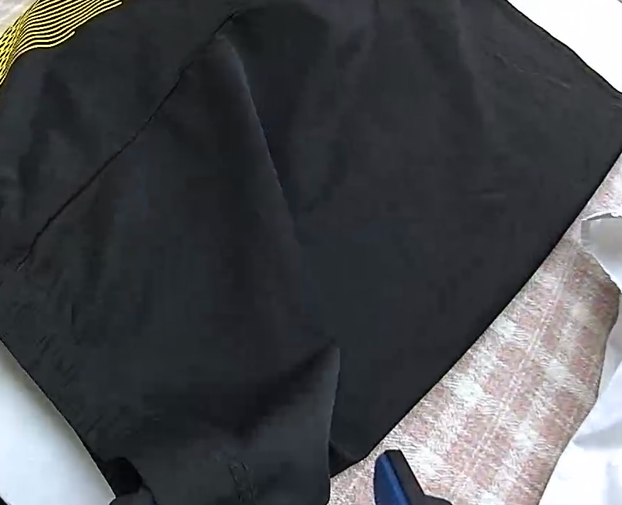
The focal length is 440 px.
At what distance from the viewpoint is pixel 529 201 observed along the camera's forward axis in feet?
0.794

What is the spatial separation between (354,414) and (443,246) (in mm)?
99

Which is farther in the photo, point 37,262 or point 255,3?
point 255,3

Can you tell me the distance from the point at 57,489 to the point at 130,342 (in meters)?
0.089

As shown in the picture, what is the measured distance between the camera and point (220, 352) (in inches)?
7.73

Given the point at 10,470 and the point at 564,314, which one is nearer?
the point at 10,470

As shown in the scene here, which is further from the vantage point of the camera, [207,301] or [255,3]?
[255,3]

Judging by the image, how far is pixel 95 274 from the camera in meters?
0.205

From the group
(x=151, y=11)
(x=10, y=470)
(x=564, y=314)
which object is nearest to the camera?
(x=10, y=470)

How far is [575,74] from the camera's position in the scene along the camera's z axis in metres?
0.303

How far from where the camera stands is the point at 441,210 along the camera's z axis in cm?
23.3

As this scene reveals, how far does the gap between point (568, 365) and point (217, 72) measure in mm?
268

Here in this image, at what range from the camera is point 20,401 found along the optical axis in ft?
0.619

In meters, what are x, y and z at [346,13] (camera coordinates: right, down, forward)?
(0.028, -0.178, 0.288)

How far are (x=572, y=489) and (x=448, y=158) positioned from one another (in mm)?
194

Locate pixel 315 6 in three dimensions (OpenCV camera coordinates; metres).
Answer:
(0.007, -0.182, 0.284)

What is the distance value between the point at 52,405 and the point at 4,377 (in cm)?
3.8

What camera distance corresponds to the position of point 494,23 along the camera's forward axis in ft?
1.035

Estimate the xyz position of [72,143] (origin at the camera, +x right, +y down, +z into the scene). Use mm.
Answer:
(-143, -74, 237)

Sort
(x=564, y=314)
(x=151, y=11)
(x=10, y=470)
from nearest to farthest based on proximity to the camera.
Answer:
(x=10, y=470) < (x=564, y=314) < (x=151, y=11)

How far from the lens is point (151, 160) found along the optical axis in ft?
0.771

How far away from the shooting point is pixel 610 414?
0.566 feet

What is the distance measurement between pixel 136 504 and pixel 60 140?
23.3cm
